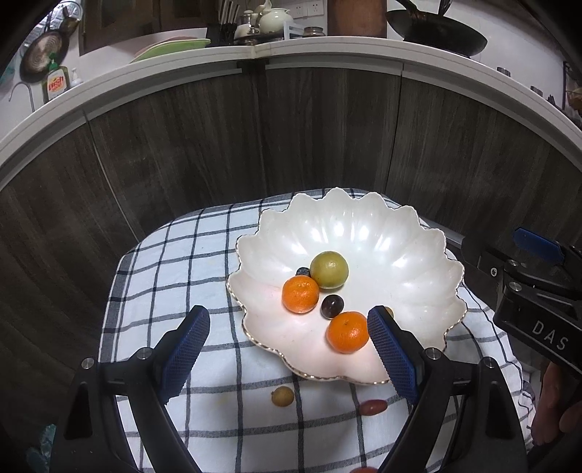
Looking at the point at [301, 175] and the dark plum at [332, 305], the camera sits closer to the dark plum at [332, 305].
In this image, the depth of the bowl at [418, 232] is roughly 29 centimeters.
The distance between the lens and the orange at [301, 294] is 25 centimeters.
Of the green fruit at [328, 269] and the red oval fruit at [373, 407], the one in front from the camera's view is the red oval fruit.
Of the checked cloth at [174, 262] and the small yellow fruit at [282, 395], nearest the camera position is the small yellow fruit.
